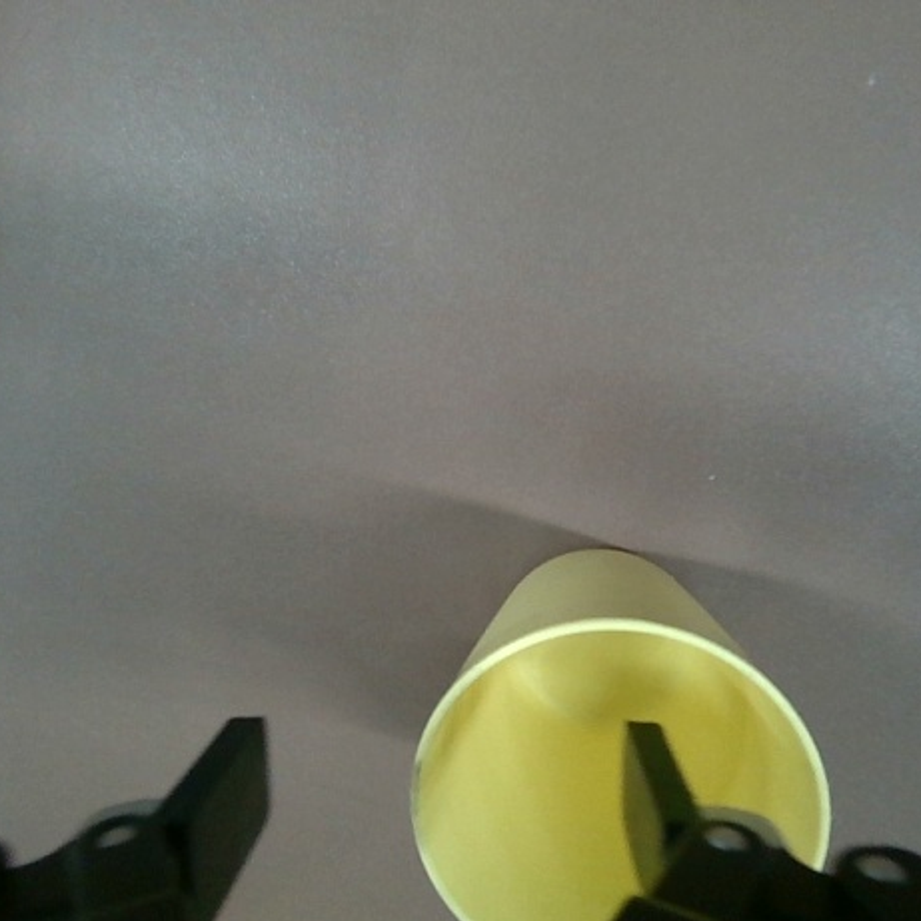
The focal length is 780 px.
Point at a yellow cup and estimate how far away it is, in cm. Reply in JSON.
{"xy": [506, 728], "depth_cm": 20.4}
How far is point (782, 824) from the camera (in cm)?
15.1
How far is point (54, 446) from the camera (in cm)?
22.4
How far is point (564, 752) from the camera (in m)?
0.211
